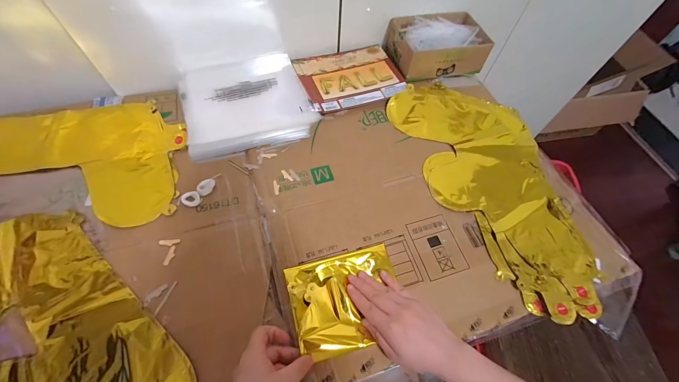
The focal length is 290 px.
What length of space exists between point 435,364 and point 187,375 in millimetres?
286

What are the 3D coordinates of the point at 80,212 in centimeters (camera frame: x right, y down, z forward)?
(-38.5, 3.2, 43.2)

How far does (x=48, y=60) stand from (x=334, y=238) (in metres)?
0.590

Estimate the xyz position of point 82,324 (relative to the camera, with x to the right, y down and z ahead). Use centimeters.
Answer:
(-31.8, 16.5, 36.0)

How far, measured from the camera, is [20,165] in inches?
18.56

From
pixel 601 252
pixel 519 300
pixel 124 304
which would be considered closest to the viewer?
pixel 124 304

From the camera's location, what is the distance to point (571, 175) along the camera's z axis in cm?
82.9

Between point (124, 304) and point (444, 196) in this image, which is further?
point (444, 196)

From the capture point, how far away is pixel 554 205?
1.605 ft

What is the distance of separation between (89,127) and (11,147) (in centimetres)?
11.6

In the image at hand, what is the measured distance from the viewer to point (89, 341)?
350mm

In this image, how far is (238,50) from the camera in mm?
597

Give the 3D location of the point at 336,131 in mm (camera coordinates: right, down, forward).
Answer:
(-6, -110, 539)

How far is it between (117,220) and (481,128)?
639 mm

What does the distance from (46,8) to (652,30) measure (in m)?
2.675

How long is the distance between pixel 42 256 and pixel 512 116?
0.815m

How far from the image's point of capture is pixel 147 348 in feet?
1.139

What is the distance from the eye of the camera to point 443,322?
36.9 cm

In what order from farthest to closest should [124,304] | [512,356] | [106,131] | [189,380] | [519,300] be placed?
1. [512,356]
2. [106,131]
3. [519,300]
4. [124,304]
5. [189,380]

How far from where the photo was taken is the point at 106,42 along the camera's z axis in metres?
0.500

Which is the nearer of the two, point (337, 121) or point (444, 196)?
point (444, 196)

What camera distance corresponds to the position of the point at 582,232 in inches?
18.54

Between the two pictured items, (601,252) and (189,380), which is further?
(601,252)
